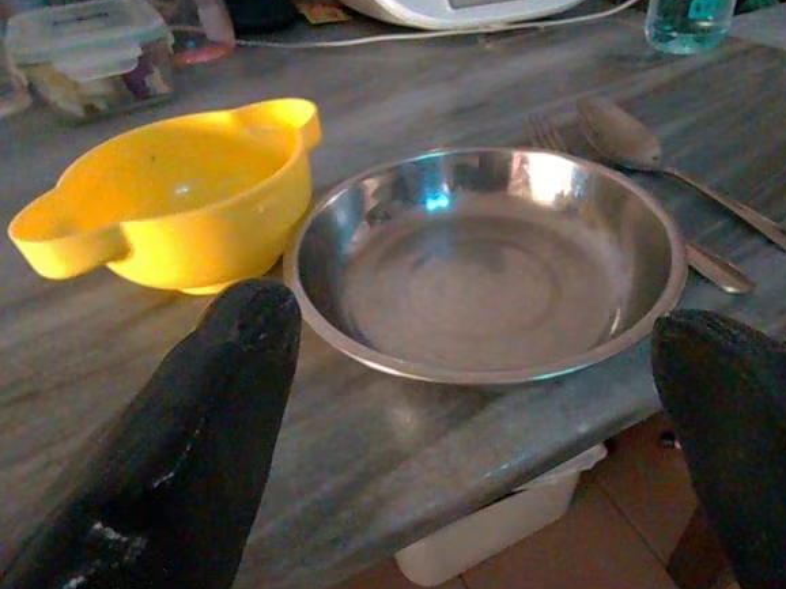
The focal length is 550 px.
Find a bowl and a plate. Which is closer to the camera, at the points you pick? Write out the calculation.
Bowl: pixel (172, 192), depth ≈ 28.2 cm
Plate: pixel (483, 268), depth ≈ 25.5 cm
Compare the depths: 25.5 < 28.2
Closer: plate
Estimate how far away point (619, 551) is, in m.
0.836
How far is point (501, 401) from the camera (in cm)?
19.7
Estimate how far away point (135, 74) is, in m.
0.430
